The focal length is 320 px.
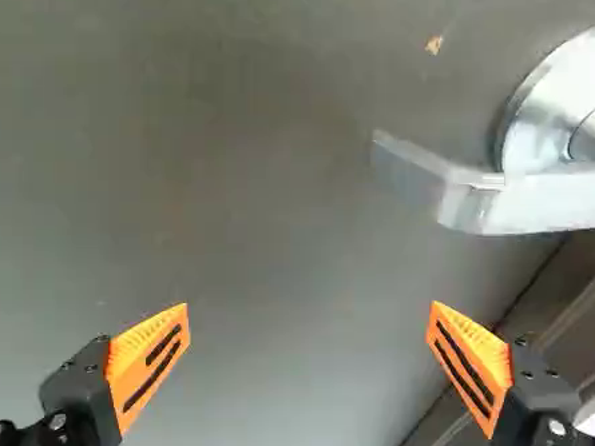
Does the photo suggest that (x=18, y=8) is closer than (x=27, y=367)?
Yes

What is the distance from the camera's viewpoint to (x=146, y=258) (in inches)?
7.22

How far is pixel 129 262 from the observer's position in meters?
0.183

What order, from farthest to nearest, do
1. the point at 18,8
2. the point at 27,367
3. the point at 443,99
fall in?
the point at 27,367
the point at 443,99
the point at 18,8

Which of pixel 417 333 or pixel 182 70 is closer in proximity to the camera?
pixel 182 70

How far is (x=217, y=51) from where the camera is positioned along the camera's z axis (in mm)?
127

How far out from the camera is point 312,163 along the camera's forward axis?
16.4cm

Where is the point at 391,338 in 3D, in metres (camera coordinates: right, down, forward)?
(0.087, 0.108, 0.291)

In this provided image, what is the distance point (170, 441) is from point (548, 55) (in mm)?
471

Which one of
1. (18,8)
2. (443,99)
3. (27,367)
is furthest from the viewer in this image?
(27,367)

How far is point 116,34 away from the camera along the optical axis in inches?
4.67

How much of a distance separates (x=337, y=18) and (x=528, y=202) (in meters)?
0.099

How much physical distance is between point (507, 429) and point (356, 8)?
167 millimetres

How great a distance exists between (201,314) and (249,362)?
0.081 metres

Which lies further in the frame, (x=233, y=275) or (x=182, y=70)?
(x=233, y=275)

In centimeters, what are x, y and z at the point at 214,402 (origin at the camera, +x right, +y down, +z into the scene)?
(-8.3, 18.1, 31.1)

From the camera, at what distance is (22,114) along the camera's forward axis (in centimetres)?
12.9

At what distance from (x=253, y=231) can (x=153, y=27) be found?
10.4 cm

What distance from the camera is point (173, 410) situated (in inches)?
12.09

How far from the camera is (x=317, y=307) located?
24.1 cm

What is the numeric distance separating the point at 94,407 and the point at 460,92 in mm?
201

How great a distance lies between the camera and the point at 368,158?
0.168 m

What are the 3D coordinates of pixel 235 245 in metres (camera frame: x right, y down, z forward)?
(-0.036, 0.014, 0.189)
